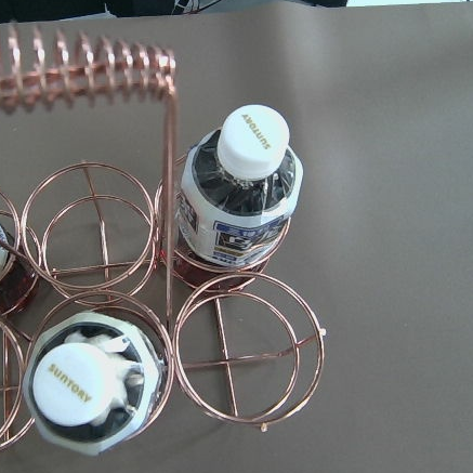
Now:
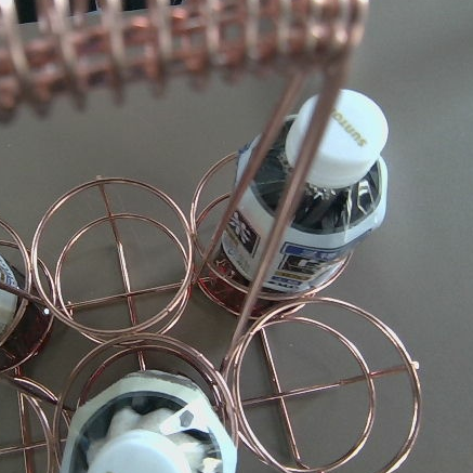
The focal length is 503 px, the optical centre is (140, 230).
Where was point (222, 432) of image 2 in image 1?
[149, 358]
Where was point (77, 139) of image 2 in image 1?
[73, 128]
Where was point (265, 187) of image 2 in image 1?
[203, 177]
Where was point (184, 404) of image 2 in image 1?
[121, 334]
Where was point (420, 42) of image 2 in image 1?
[385, 65]
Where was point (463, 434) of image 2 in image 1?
[380, 406]
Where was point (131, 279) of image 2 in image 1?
[109, 253]
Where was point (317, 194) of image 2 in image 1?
[240, 185]
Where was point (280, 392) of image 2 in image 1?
[227, 358]
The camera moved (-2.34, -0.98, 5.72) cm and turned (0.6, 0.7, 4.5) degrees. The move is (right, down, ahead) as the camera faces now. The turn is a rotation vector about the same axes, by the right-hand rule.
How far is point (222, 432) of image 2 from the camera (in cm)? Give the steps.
Same point in image 1: (149, 358)
Lens distortion: small
Without the rotation = (149, 358) rotated by (-0.6, -0.7, -4.5) degrees = (153, 363)
Parallax in x = 153 − 222 = -69 px
Pixels from centre = 153 − 140 = 13 px
Depth = (focal length × move right − pixels from centre × move ahead) ÷ parallax = (503 × (-2.34) − 13 × 5.72) ÷ (-69) = (-1177.02 − 74.36) ÷ (-69) = -1251.38 ÷ (-69) = 18.1 cm
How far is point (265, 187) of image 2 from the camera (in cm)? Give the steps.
Same point in image 1: (203, 177)
Lens distortion: small
Without the rotation = (203, 177) rotated by (-0.6, -0.7, -4.5) degrees = (193, 178)
Parallax in x = 193 − 265 = -72 px
Pixels from centre = 193 − 140 = 53 px
Depth = (focal length × move right − pixels from centre × move ahead) ÷ parallax = (503 × (-2.34) − 53 × 5.72) ÷ (-72) = (-1177.02 − 303.16) ÷ (-72) = -1480.18 ÷ (-72) = 20.6 cm
